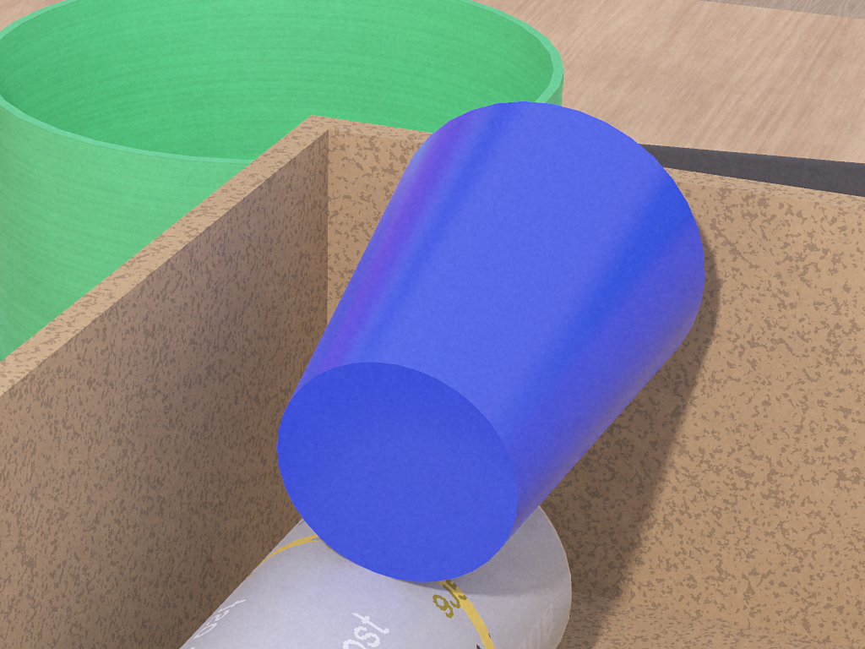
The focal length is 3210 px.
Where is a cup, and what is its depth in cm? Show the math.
Position in the image: (488, 337)
Edge pixels: (368, 244), (594, 441)
Size in the image = √((594 - 368)² + (441 - 244)²) = 300 px
Real size ≈ 6.8 cm
Depth = focal length · real size / size in the image = 3210 · 6.8 / 300 = 72.8 cm
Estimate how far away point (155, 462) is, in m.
0.738
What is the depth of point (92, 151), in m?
0.867
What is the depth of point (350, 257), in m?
0.819
